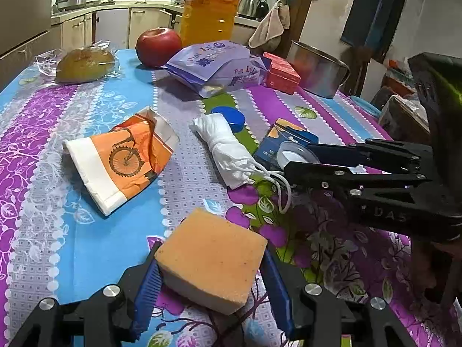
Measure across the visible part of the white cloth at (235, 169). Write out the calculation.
Real size ≈ 2.9 cm
Endpoints: (224, 182), (250, 154)
Apparent size = √((250 - 224)² + (182 - 154)²) = 38 px
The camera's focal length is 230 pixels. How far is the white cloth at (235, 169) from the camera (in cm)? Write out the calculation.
Distance = focal length · real size / apparent size = 230 · 2.9 / 38 = 17.6 cm
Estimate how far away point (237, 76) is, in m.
0.28
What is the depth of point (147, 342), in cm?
9.4
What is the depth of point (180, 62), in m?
0.26
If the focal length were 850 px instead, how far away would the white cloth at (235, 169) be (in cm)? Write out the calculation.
Distance = focal length · real size / apparent size = 850 · 2.9 / 38 = 64.9 cm
